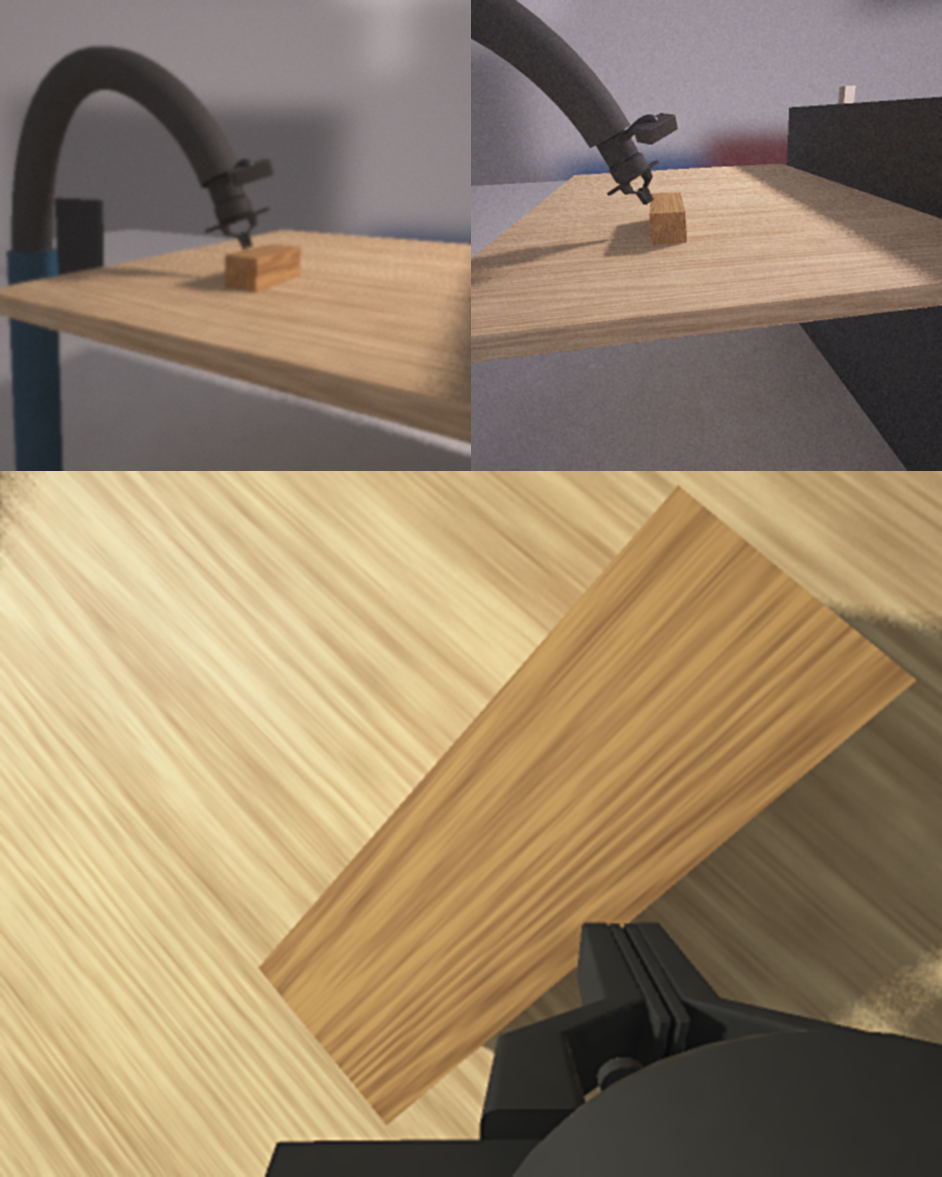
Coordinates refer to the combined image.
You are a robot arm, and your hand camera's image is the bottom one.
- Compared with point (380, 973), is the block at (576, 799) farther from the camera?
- No
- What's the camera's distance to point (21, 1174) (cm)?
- 27.9 cm.
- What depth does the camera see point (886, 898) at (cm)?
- About 13.5 cm from the camera.
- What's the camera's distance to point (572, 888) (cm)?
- Around 11.0 cm.
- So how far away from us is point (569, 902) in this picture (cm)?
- I'd say 11.1 cm.
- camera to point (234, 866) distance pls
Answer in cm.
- Close to 20.6 cm.
